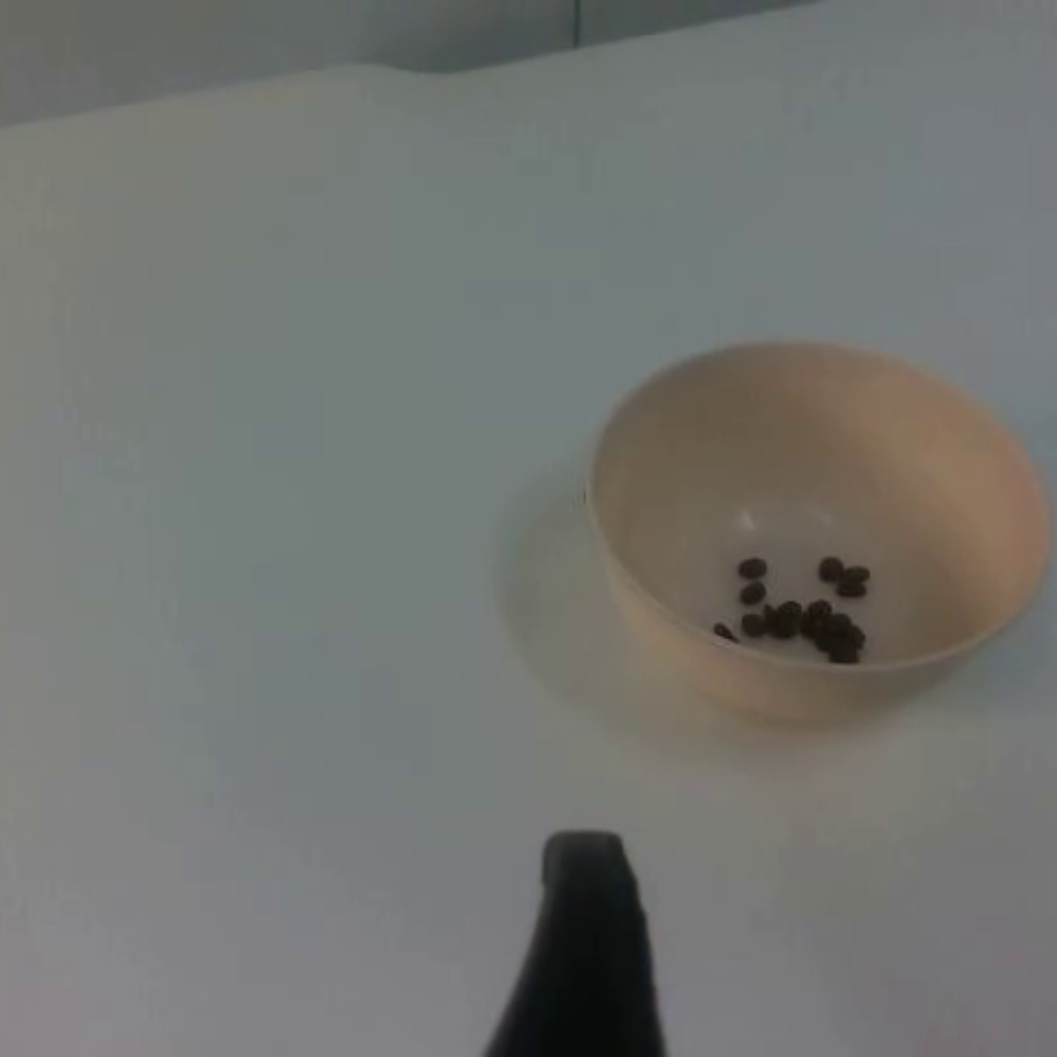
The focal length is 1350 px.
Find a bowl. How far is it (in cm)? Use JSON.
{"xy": [785, 452], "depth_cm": 50.3}
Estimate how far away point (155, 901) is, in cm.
42.3
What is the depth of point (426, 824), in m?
0.44
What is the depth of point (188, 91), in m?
0.73
